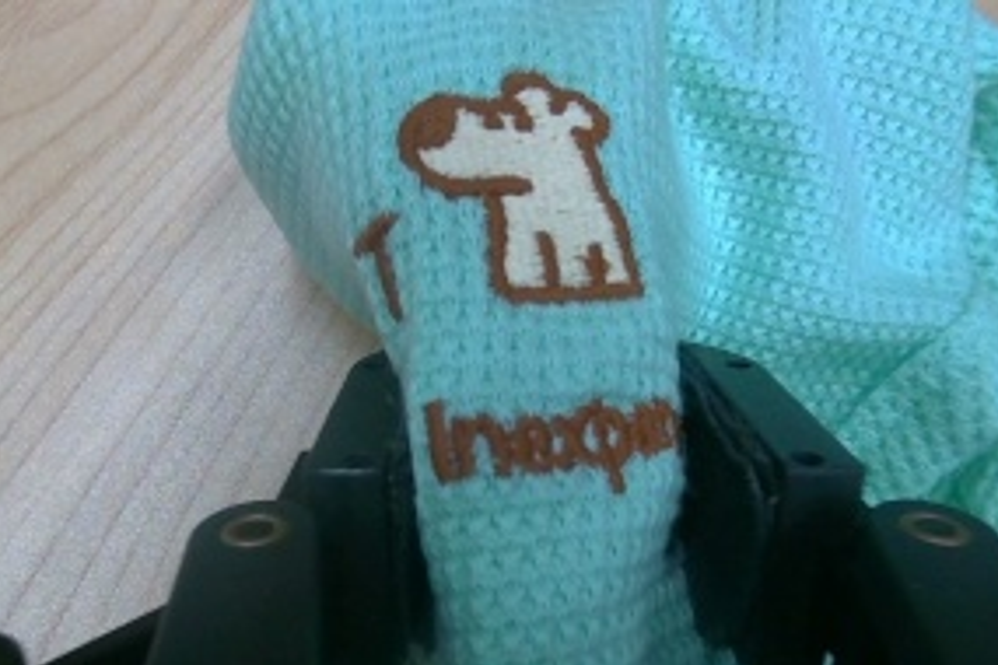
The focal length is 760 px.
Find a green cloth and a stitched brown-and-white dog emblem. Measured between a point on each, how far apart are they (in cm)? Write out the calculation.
Green cloth: at (576, 183), depth ≈ 7.4 cm
Stitched brown-and-white dog emblem: at (499, 148), depth ≈ 7.5 cm
Offset in the image plane ≈ 0.8 cm
Depth offset = 7.5 − 7.4 = 0.1 cm
Straight-line distance = √(offset in the image plane² + depth offset²) = √(0.8² + 0.1²) = 0.8 cm
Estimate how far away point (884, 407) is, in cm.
9.8
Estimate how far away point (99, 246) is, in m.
0.119
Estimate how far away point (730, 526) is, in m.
0.074
